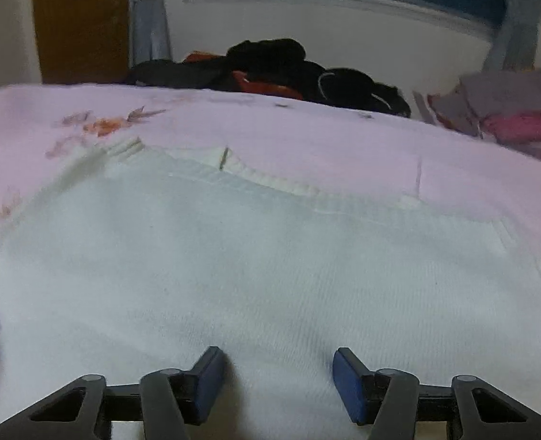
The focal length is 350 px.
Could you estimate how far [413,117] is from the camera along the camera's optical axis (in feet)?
4.121

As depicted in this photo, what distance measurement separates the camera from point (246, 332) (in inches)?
6.64

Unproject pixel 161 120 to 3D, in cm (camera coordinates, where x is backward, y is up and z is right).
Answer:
(-37.1, 11.3, -11.9)

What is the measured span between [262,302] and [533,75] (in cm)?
166.2

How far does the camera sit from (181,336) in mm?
165

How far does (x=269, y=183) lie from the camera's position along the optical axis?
0.276 metres

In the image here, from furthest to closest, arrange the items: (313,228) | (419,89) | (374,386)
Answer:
(419,89) → (313,228) → (374,386)

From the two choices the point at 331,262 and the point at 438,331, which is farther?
the point at 331,262

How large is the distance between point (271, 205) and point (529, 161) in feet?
1.147

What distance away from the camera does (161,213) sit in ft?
0.797

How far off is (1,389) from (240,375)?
12.9cm

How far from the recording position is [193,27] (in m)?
1.692

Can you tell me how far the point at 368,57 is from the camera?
63.34 inches

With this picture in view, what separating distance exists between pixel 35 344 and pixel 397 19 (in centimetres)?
185.3

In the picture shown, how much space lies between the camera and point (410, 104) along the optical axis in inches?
55.14

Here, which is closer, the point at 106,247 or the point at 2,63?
the point at 106,247

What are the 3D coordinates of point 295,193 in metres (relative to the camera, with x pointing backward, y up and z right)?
(-0.266, 0.020, 0.018)
